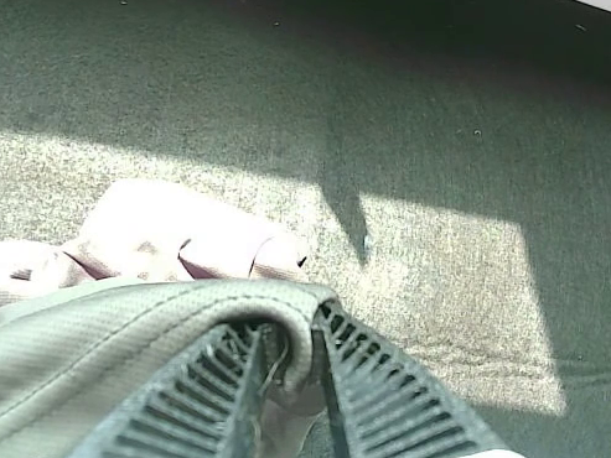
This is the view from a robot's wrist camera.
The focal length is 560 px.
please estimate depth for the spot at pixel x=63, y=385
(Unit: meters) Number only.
0.132

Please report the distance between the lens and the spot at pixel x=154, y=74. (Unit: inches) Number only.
13.3

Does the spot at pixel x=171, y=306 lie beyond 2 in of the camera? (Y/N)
Y.

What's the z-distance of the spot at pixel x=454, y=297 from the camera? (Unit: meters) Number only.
0.340

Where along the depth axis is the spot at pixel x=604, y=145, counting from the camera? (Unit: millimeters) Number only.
414

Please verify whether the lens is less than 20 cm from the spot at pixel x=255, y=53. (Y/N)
N.

